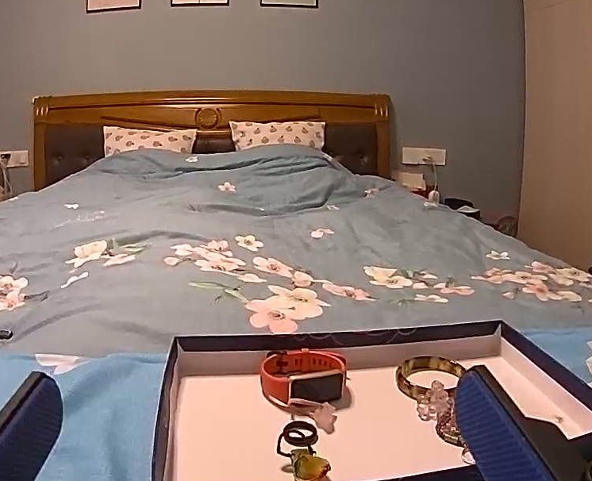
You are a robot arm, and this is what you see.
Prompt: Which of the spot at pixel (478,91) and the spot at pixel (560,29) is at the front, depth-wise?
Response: spot at pixel (560,29)

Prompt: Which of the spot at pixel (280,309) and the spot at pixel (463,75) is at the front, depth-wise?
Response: spot at pixel (280,309)

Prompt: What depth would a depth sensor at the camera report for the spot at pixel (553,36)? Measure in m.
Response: 2.19

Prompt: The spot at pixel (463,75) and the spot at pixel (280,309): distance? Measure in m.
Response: 2.27

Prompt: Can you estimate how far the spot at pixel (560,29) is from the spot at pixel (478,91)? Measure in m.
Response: 0.60

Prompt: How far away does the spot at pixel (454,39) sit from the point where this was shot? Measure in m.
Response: 2.41

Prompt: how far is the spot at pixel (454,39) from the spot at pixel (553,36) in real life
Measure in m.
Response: 0.56

